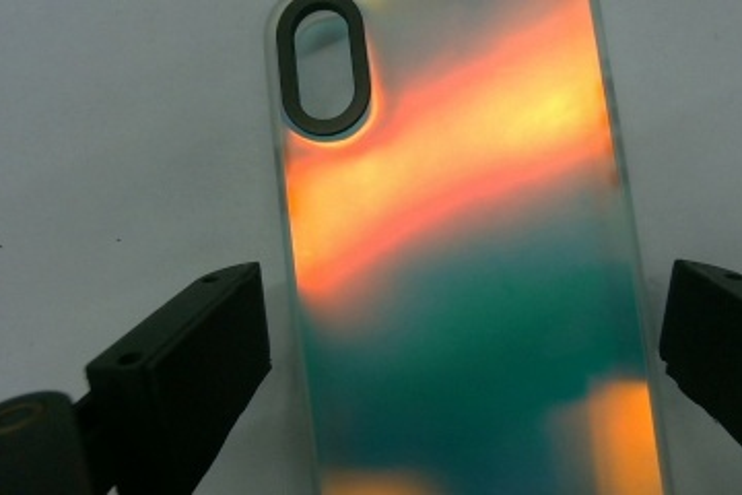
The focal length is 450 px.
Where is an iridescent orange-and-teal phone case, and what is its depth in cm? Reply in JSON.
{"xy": [462, 252], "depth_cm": 10.4}
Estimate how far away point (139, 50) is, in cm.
10.8
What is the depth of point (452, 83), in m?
0.106
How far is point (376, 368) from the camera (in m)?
0.104
